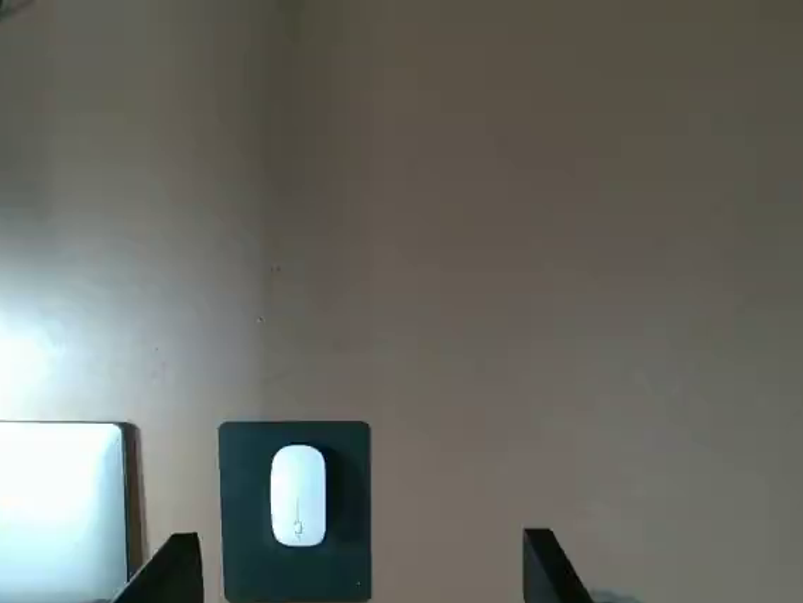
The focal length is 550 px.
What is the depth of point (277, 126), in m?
0.556
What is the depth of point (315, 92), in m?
0.553
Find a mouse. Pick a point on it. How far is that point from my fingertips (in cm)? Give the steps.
Where the fingertips would meet: at (367, 532), depth: about 15.6 cm
Mouse: at (298, 493), depth: about 56.5 cm
Forward = object depth - fingertip depth = 56.5 - 15.6 = 40.9 cm
Right of the fingertips: about -9.3 cm
Down from the fingertips: about 10.3 cm
Total distance = sqrt(forward^2 + right^2 + down^2) = sqrt(40.9^2 + (-9.3)^2 + 10.3^2) = 43.2 cm
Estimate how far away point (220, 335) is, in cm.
57.6
